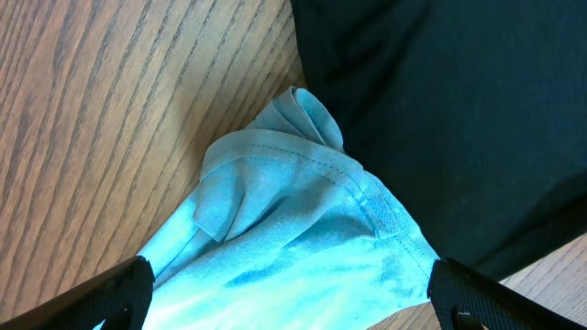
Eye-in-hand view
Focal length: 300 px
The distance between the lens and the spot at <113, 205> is 7.3 inches.
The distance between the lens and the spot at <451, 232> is 8.0 inches.
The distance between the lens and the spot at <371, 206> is 6.7 inches.
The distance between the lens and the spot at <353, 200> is 6.5 inches.
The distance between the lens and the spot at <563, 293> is 9.1 inches.
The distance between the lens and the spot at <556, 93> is 6.9 inches.
